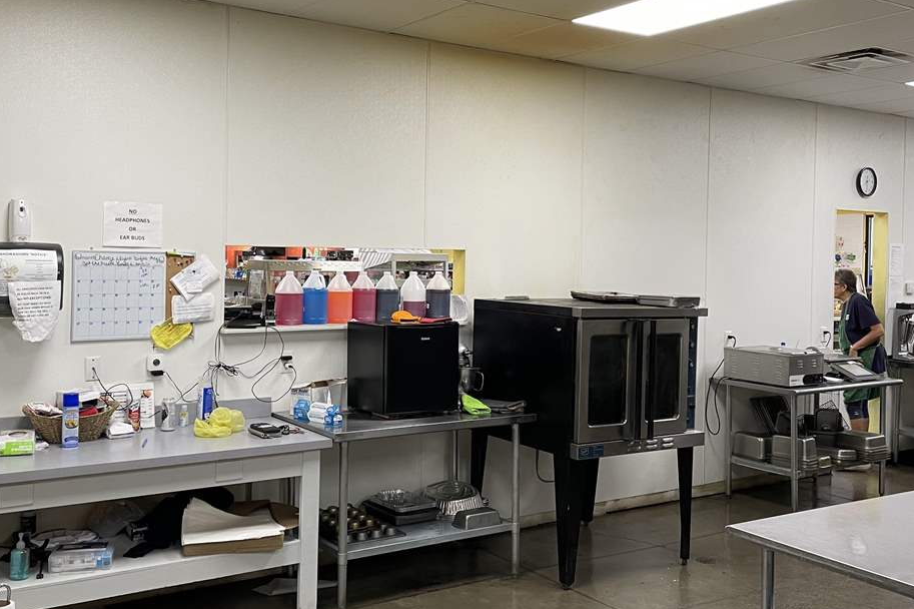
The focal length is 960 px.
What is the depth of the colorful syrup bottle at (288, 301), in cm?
525.6
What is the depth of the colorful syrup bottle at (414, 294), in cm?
562.5
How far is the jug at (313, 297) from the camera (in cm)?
524.2
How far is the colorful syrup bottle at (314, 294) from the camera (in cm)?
524.2
